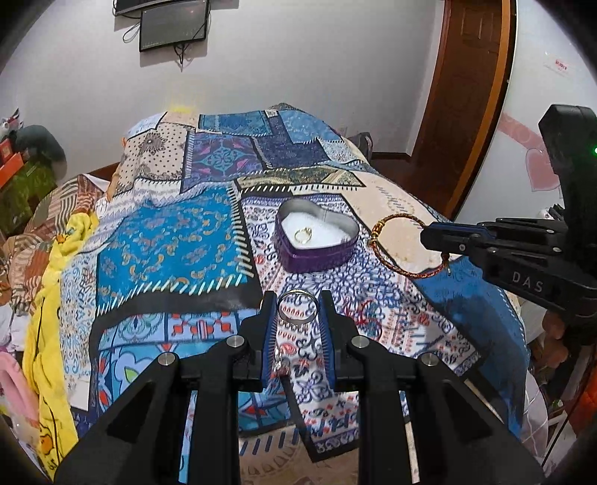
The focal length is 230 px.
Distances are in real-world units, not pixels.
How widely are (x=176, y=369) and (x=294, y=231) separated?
213 millimetres

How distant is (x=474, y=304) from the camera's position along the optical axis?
19.5 cm

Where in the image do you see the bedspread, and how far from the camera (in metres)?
(179, 238), 0.265 metres

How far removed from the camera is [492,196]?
859 millimetres

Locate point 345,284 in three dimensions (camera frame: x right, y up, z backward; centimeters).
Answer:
(5.0, -4.7, -23.9)

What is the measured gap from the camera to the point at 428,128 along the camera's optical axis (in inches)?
67.09

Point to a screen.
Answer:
[173,22]

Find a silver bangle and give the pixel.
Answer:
[297,306]

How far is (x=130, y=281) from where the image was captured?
208mm

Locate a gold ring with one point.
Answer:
(303, 235)

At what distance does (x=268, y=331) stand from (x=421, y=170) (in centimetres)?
229.8

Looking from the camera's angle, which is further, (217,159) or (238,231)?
(217,159)

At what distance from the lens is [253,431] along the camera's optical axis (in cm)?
12.5

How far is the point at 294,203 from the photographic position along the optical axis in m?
0.293

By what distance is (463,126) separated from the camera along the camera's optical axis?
52.08 inches

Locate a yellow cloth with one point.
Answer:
(52, 305)

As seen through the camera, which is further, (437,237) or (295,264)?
(295,264)

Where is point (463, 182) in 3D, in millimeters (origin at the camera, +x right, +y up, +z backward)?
(908, 321, -997)

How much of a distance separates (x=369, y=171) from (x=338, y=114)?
49.07 inches

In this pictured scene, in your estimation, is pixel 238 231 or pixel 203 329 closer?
pixel 203 329

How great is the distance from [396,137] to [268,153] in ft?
6.018

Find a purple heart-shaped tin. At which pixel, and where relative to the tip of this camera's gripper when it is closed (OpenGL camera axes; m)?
[337, 252], offset (0.041, 0.023, -0.109)

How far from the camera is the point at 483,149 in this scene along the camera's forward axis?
32.60 inches
